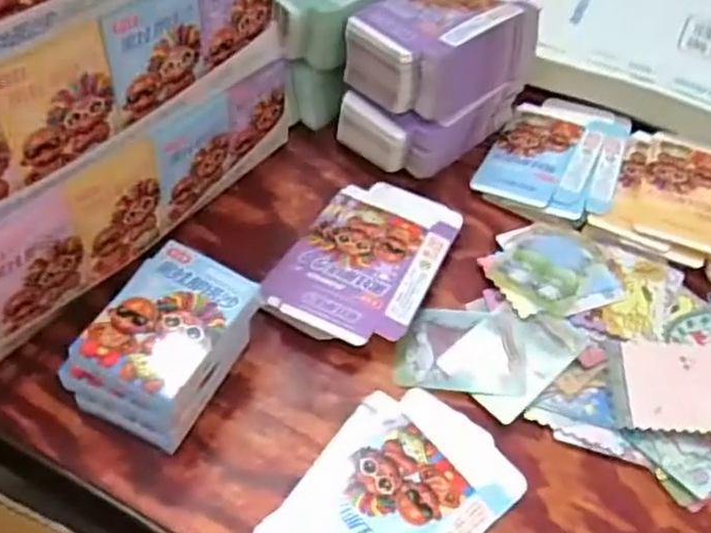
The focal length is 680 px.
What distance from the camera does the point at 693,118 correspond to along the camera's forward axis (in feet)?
1.903

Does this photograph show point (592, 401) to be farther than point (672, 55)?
No

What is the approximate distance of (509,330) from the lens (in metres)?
0.469

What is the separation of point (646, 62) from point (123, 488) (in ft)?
1.794

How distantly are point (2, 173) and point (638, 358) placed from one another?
0.402m

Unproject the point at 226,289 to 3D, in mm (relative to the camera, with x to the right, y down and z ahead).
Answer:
(-77, 14, 404)

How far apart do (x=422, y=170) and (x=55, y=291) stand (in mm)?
287

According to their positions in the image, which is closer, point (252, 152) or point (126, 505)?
point (126, 505)

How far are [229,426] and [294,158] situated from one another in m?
0.237

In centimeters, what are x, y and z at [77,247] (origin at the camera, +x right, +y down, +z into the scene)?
(-17.5, -1.2, 42.8)

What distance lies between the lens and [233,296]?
0.402 metres

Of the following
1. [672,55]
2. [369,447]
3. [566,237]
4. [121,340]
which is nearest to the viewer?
[121,340]

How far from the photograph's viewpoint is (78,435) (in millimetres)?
409

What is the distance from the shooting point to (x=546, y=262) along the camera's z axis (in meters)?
0.502

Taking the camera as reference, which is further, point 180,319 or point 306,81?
point 306,81

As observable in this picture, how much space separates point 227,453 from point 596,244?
31.2 cm

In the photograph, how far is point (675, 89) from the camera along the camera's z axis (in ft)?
1.920

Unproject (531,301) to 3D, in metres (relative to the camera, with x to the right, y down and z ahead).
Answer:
(0.125, 0.025, 0.478)

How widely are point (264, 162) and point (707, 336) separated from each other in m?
0.357

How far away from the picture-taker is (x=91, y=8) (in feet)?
1.106

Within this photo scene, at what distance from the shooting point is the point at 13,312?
41.4 cm

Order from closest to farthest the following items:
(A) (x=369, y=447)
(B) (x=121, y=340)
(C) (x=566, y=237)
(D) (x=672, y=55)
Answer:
(B) (x=121, y=340)
(A) (x=369, y=447)
(C) (x=566, y=237)
(D) (x=672, y=55)

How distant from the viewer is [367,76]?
0.517 metres
